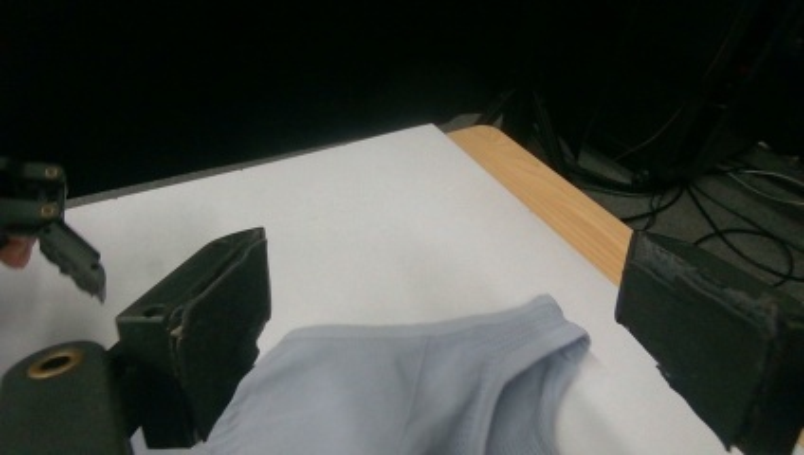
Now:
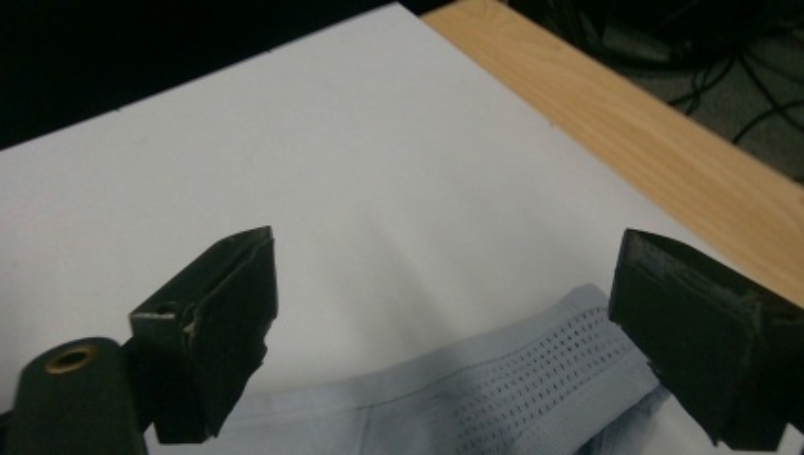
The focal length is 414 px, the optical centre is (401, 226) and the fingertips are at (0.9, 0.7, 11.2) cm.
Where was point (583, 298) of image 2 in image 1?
[538, 301]
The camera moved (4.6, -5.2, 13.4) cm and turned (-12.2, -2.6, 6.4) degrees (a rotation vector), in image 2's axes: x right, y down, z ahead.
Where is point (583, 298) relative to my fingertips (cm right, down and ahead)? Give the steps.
Same point in image 1: (538, 301)
Lens distortion: small
With the camera's turn undone = (538, 301) rotated by (12.2, 2.6, -6.4) degrees = (560, 196)
Shift in y = 196 - 298 = -102 px
Pixels from centre = 196 - 226 = -30 px
Depth = (focal length × move down - pixels from centre × move ahead) / shift = (414 × (-5.2) - (-30) × 13.4) / (-102) = (-2152.8 - (-402)) / (-102) = -1750.8 / (-102) = 17.2 cm
Right of the camera = (x - centre x) × depth / focal length = (583 - 401) × 17.2 / 414 = 7.6 cm
Down from the camera = (y - centre y) × depth / focal length = (298 - 226) × 17.2 / 414 = 3.0 cm
From the fingertips = (right, down, depth) - fingertips = (7.6, 3.0, 17.2) - (0.9, 0.7, 11.2) = (6.7, 2.3, 6.0) cm
If I closed now, would that point be between the fingertips? no
